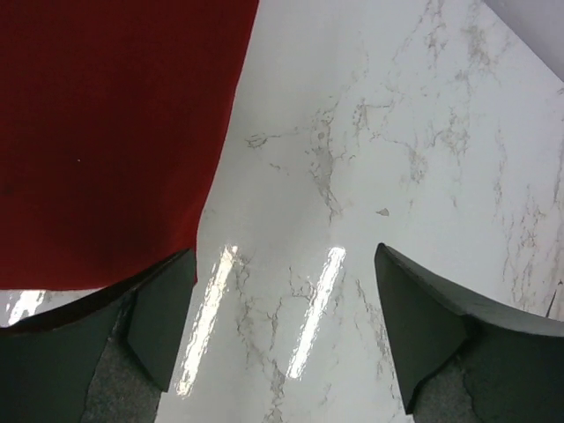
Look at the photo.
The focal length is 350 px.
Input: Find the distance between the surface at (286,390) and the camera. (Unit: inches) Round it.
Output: 10 in
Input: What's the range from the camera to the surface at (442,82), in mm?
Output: 251 mm
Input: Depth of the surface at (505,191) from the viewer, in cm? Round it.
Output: 31 cm
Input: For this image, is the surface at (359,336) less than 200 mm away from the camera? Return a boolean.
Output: False
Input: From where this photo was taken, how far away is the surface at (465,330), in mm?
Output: 75 mm
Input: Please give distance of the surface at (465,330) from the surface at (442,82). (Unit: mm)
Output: 227 mm
